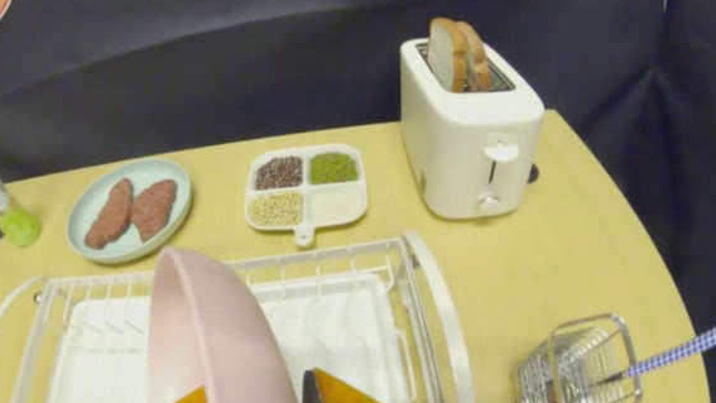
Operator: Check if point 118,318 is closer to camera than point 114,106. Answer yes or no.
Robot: Yes
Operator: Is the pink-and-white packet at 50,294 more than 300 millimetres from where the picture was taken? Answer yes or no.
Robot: No pink-and-white packet in view
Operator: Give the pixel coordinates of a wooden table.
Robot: 568,255
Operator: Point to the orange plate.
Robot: Can't see any orange plate
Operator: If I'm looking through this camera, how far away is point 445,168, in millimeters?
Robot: 443
